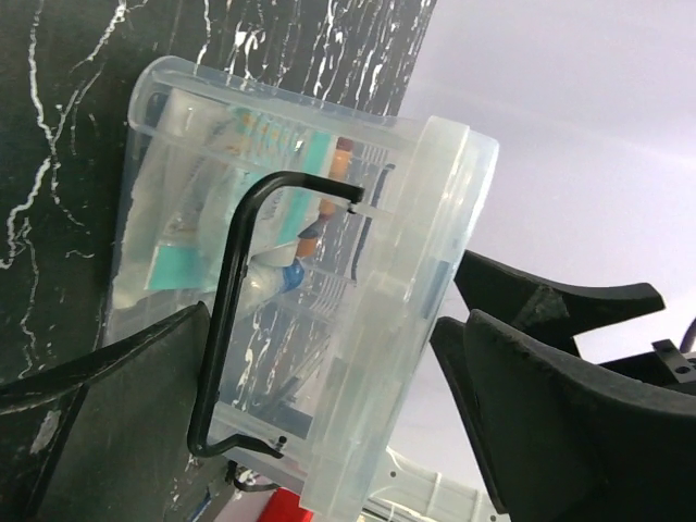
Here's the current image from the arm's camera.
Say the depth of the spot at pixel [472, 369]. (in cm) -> 13.8
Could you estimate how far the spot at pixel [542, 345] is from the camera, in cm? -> 10.8
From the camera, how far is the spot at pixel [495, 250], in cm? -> 76.1
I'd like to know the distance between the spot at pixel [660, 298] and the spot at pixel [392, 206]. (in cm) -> 19.8
